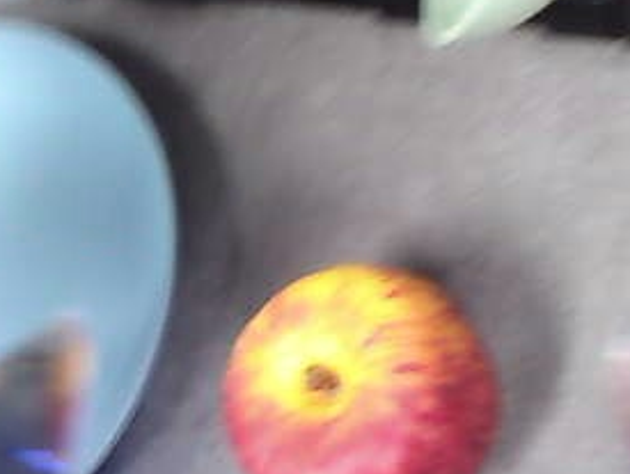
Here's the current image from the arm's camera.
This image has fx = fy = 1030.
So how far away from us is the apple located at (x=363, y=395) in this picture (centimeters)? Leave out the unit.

26.0

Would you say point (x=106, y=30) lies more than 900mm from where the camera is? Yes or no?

no

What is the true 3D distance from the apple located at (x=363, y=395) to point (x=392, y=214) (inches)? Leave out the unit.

3.6

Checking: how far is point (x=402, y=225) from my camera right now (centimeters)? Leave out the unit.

33.6

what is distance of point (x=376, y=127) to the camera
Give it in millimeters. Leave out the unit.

348

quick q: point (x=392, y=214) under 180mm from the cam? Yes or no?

no

